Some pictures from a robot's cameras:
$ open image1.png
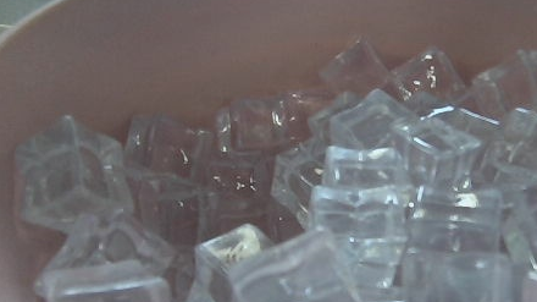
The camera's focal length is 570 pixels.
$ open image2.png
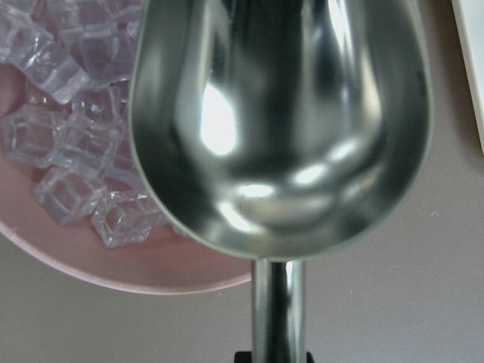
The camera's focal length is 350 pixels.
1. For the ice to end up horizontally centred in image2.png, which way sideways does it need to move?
Right.
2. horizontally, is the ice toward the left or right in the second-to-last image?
Left.
